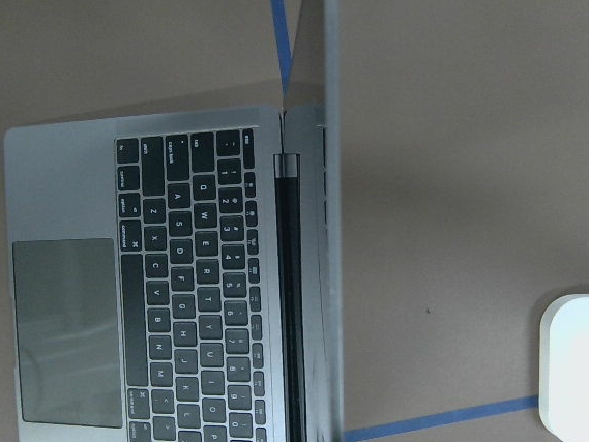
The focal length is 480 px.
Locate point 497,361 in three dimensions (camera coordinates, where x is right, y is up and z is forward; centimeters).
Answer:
(16.3, -11.3, 38.3)

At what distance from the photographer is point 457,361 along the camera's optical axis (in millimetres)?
381

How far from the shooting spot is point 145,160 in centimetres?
35.7

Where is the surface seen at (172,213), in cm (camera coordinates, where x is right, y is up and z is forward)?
(-8.9, 0.5, 34.9)

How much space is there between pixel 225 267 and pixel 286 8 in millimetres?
206

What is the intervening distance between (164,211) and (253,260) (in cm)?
7.5

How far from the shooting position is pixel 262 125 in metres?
0.350

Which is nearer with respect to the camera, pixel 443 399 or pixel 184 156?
pixel 184 156

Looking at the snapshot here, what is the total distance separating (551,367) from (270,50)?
333 millimetres

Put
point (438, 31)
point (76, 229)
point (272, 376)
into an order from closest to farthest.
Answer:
point (272, 376) < point (76, 229) < point (438, 31)

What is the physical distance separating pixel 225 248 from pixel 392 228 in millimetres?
132

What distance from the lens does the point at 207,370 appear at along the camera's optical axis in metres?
0.342

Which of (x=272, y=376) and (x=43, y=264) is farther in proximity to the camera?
(x=43, y=264)

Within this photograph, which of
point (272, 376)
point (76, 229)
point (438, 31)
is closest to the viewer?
point (272, 376)

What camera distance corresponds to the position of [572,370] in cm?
37.6

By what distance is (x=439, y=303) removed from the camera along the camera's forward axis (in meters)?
0.380

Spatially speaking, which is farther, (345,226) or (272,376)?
(345,226)

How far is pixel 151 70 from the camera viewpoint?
1.224 ft

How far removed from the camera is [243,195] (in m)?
0.344

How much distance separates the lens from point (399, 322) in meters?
0.377

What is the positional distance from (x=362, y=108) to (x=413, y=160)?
0.188 feet

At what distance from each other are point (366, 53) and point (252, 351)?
0.244 m

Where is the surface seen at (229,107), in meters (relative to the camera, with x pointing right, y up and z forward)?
(-0.050, 0.088, 0.372)
